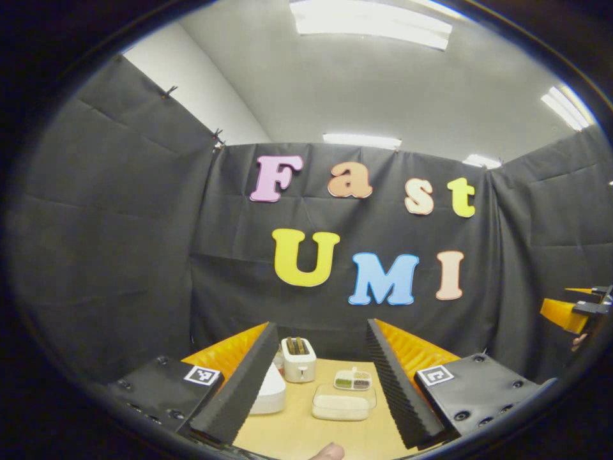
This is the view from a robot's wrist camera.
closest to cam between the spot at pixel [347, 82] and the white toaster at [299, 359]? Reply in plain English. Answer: The closer one is the white toaster at [299, 359].
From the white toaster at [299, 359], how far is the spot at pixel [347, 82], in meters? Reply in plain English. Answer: About 3.186 meters apart.
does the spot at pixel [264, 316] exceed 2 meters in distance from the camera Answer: No.
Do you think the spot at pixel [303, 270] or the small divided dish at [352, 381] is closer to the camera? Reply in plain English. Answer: The small divided dish at [352, 381] is nearer.
